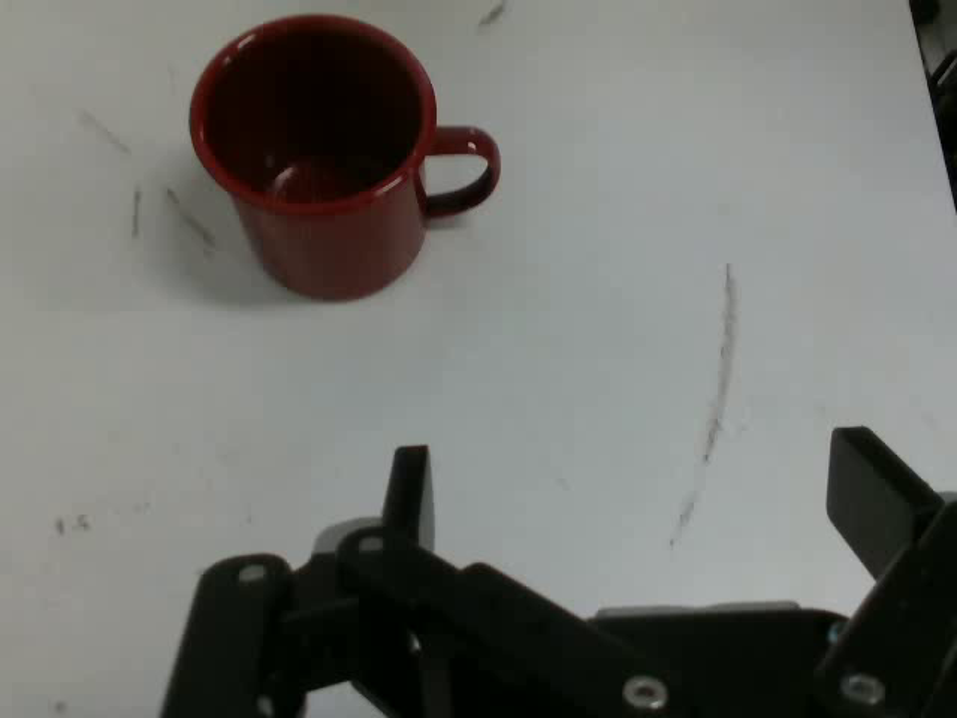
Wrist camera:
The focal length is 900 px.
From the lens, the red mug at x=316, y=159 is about 18 in away.
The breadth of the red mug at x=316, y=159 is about 5 in.
